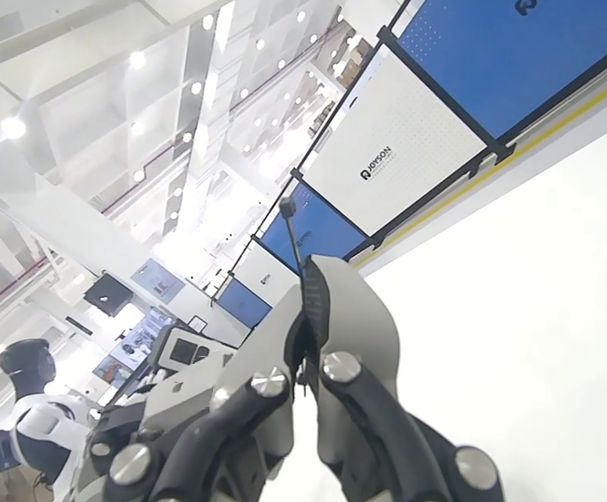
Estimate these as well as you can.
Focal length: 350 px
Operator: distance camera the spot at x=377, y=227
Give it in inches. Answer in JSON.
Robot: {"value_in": 113.7}
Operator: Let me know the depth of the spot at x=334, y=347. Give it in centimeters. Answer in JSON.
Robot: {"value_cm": 9.3}
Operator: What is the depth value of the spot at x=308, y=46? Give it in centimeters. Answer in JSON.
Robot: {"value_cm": 590.3}
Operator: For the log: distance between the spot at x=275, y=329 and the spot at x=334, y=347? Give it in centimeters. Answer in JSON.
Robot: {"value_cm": 2.2}
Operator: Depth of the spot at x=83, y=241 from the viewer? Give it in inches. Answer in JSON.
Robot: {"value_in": 127.2}
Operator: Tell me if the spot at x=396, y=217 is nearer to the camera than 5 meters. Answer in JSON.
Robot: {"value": true}
